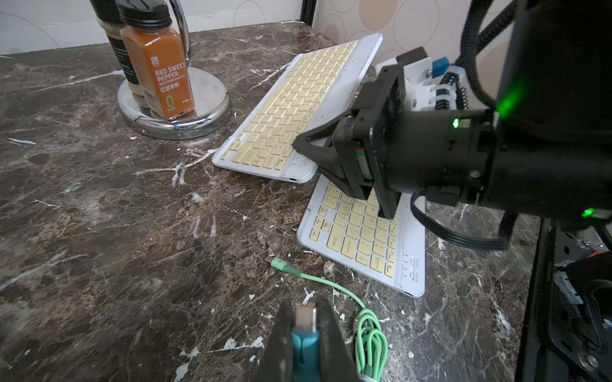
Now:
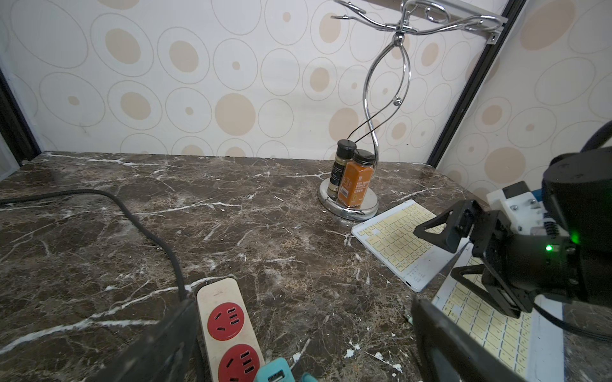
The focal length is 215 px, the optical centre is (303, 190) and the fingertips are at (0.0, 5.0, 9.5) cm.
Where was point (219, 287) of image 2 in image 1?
out of view
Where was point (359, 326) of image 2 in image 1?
[199, 315]
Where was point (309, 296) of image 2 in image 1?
[99, 315]
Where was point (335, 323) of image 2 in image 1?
[154, 336]
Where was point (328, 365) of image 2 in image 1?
out of view
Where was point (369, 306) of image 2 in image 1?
[215, 272]
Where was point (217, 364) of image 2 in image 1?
out of view
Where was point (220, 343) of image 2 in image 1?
out of view
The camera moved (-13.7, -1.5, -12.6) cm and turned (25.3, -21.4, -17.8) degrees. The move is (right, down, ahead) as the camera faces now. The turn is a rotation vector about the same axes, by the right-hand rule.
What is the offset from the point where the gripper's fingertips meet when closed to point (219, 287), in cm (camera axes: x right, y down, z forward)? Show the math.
In image 1: out of view, so can't triangulate
Depth by eye ≈ 25.8 cm
Right of the camera ≈ -10.1 cm
Down from the camera ≈ 11.0 cm
Offset = (right, down, depth) - fingertips = (-10.1, 11.0, 25.8) - (0.0, 5.0, 9.5) = (-10.1, 6.0, 16.3) cm
Between the fingers? no
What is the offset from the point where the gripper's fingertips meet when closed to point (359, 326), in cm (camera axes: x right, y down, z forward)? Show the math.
In image 1: (199, 315)
Lens distortion: small
Without the rotation = (199, 315) rotated by (-25.3, 21.4, 17.8) degrees = (210, 413)
Shift in x = 210 - 359 = -149 px
Pixels from centre = 210 - 303 = -93 px
Depth = (focal length · move right - pixels from centre · move ahead) / shift = (215 · (-13.7) - (-93) · (-12.6)) / (-149) = (-2945.5 - 1171.8) / (-149) = -4117.3 / (-149) = 27.6 cm
Right of the camera ≈ 7.3 cm
Down from the camera ≈ 16.4 cm
Offset = (right, down, depth) - fingertips = (7.3, 16.4, 27.6) - (0.0, 5.0, 9.5) = (7.3, 11.4, 18.1) cm
Between the fingers? no
